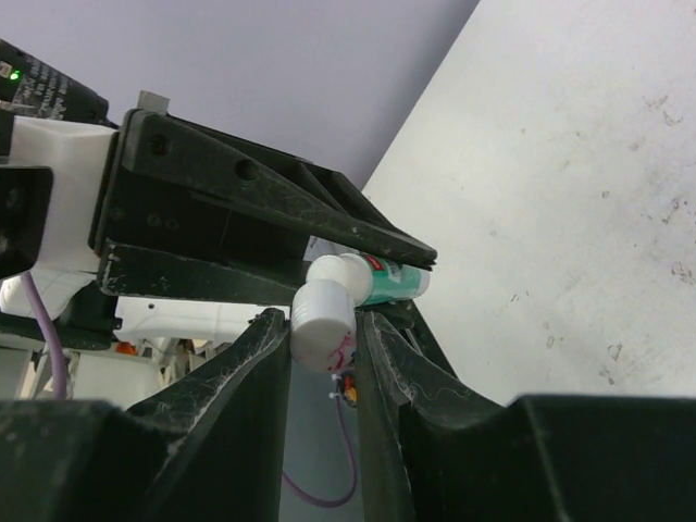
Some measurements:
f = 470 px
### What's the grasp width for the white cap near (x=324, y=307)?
1.7 cm

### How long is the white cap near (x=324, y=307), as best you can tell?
2.8 cm

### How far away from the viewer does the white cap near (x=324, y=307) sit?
13.3 cm

